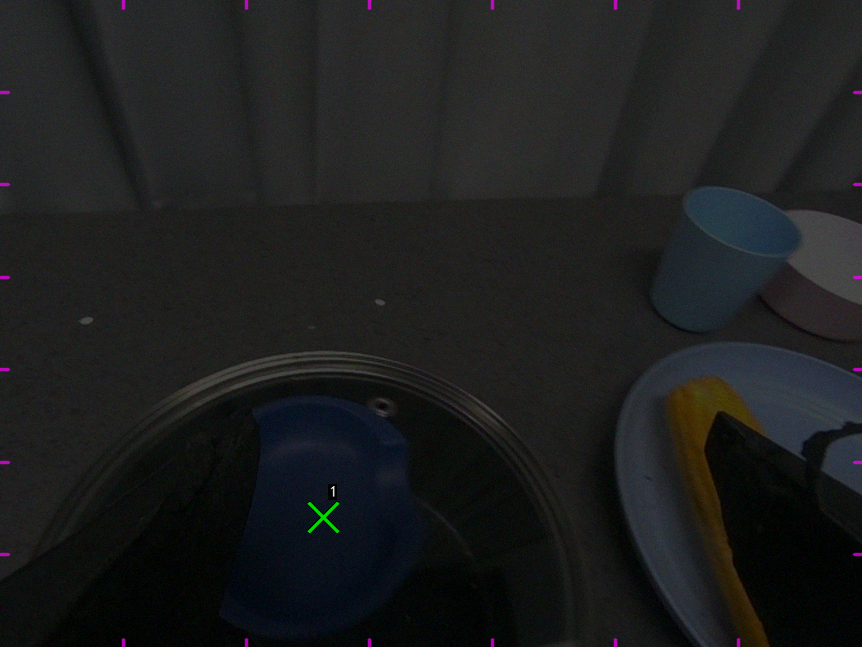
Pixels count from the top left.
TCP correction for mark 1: Left 37 mm; down 40 mm
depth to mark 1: 134 mm
